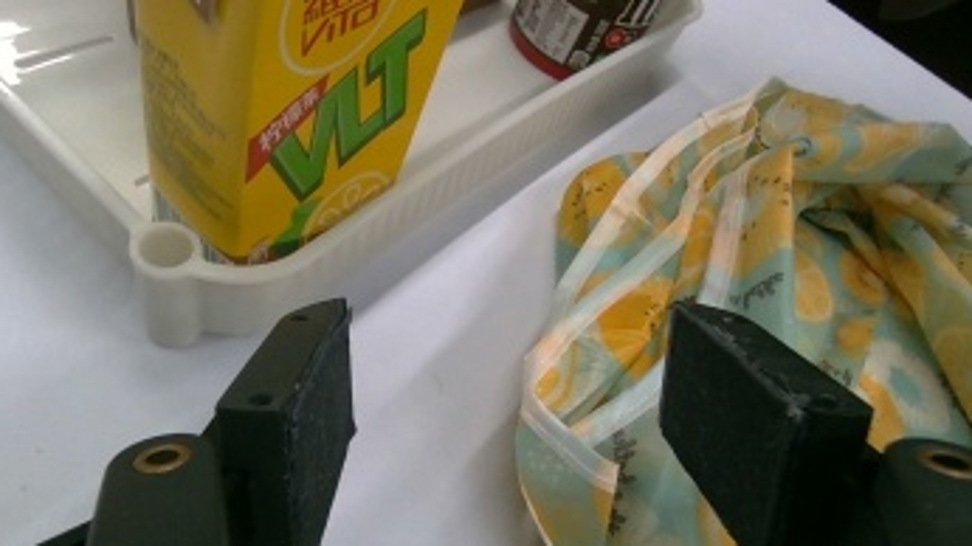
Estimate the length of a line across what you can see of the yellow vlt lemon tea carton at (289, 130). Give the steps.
Real size ~ 7.1 cm
Endpoints: (147, 130), (412, 130)
Size in the image = 412 - 147 = 265 px
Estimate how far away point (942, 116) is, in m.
0.427
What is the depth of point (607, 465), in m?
0.142
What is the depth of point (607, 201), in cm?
22.0
